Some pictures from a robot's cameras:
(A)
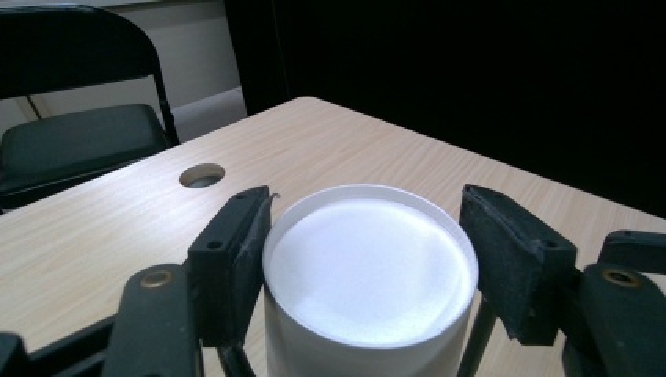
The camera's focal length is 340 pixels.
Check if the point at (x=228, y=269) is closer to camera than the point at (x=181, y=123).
yes
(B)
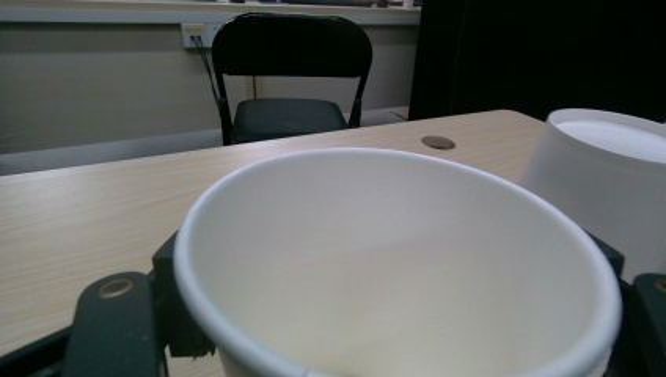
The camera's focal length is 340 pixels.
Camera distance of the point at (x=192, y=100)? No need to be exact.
roughly 140cm
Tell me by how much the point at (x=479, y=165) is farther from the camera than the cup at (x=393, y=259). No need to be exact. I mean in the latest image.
roughly 33cm
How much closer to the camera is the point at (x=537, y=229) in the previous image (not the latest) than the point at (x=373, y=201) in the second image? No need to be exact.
3cm
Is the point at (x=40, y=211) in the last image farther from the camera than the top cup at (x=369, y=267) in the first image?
yes
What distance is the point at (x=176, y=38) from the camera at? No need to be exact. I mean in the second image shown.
roughly 127cm
